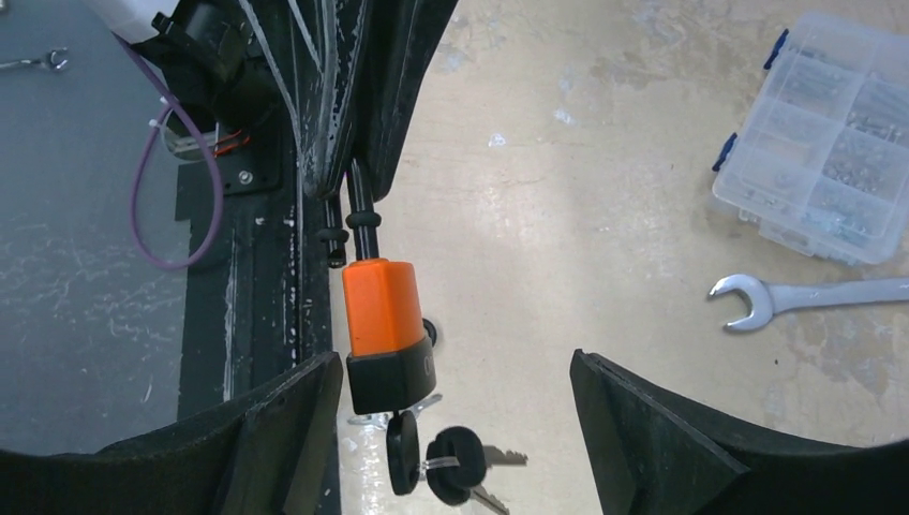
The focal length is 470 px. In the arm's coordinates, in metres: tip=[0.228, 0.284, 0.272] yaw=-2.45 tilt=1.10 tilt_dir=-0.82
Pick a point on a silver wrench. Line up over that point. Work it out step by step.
Silver wrench: pixel (771, 299)
Spot straight below the gripper: (493, 414)
Gap right in the picture: about 0.233 m
Gap up in the picture: about 0.084 m
Picture right, in the arm's axes = (cos(yaw), sin(yaw)) = (cos(-2.45), sin(-2.45)) = (-0.770, -0.638)
Picture up, in the arm's axes = (-sin(yaw), cos(yaw)) = (0.638, -0.770)
Move = gap right * picture right + gap up * picture up = 0.233 * (-0.770, -0.638) + 0.084 * (0.638, -0.770) = (-0.126, -0.213) m
New position = tip + move = (0.228, 0.284) + (-0.126, -0.213) = (0.102, 0.071) m
Length of the move = sqrt((-0.126)^2 + (-0.213)^2) = 0.247 m
Lined up before the move (within 0.02 m)? 0.247 >= 0.02, so no
